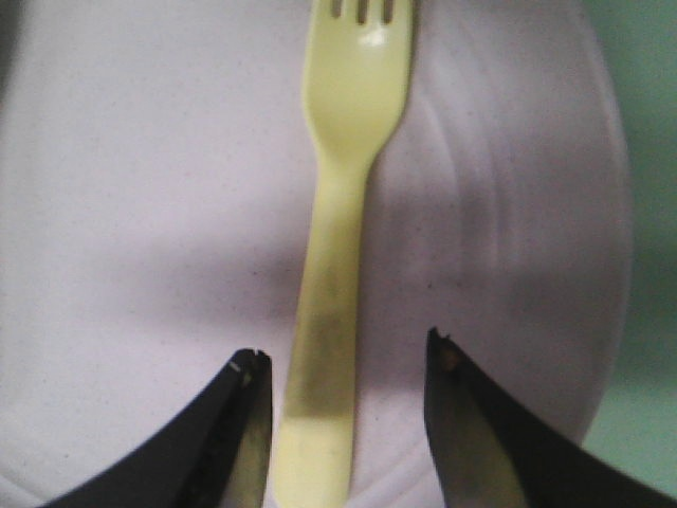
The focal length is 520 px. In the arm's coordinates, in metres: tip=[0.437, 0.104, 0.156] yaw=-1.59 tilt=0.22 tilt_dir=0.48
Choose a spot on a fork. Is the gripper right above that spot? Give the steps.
Fork: at (358, 53)
Where the gripper would land: (357, 343)
Error right in the picture ≈ 0.002 m
Error up in the picture ≈ 0.076 m
Picture right, in the arm's axes = (cos(yaw), sin(yaw)) = (cos(-1.59), sin(-1.59)) = (-0.019, -1.000)
Picture up, in the arm's axes = (-sin(yaw), cos(yaw)) = (1.000, -0.019)
Move = error right * picture right + error up * picture up = 0.002 * (-0.019, -1.000) + 0.076 * (1.000, -0.019) = (0.076, -0.003) m
Target = tip + move = (0.437, 0.104) + (0.076, -0.003) = (0.513, 0.101) m
Length of the move = sqrt(0.076^2 + (-0.003)^2) = 0.076 m
Lined up (within 0.02 m)? 0.076 >= 0.02, so no
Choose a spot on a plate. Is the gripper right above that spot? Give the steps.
Plate: at (159, 159)
Where the gripper would land: (357, 343)
Error right in the picture ≈ -0.054 m
Error up in the picture ≈ 0.051 m
Picture right, in the arm's axes = (cos(yaw), sin(yaw)) = (cos(-1.59), sin(-1.59)) = (-0.019, -1.000)
Picture up, in the arm's axes = (-sin(yaw), cos(yaw)) = (1.000, -0.019)
Move = error right * picture right + error up * picture up = -0.054 * (-0.019, -1.000) + 0.051 * (1.000, -0.019) = (0.052, 0.053) m
Target = tip + move = (0.437, 0.104) + (0.052, 0.053) = (0.489, 0.157) m
Length of the move = sqrt(0.052^2 + 0.053^2) = 0.074 m
Lined up (within 0.02 m)? 0.074 >= 0.02, so no
